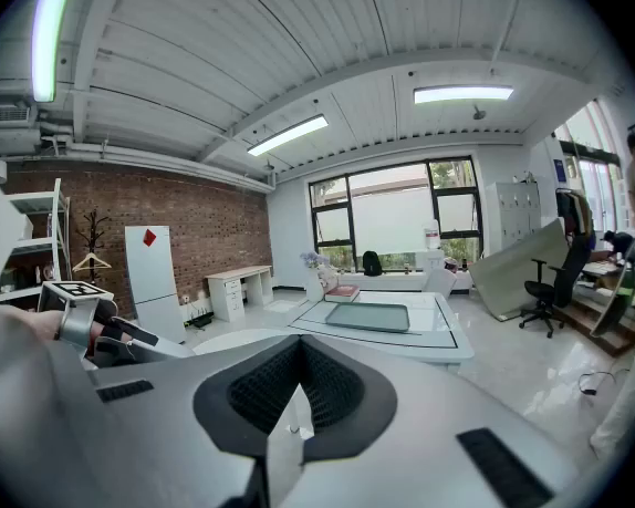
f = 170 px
- How far is point (330, 173) from where the picture was taken, in metres?
- About 3.5m.
- Quick one: how much further out is point (403, 140) than point (235, 126), in metres?
- About 0.8m.
- Which is more close to camera, point (313, 102) or point (266, 291)?
- Point (313, 102).
- For this image, determine the depth of point (249, 263). Give it in metres.
- About 3.6m.
- Camera distance of point (236, 161), in metres?
- About 2.9m.
- What is the distance between point (236, 161) and point (403, 140), measured point to point, in metres?
- About 3.3m.
- Distance between point (235, 126) and point (313, 102) please
Give it in metres.
- About 1.1m.
- What distance separates point (330, 173) from point (249, 263), in metres?
- About 2.7m.
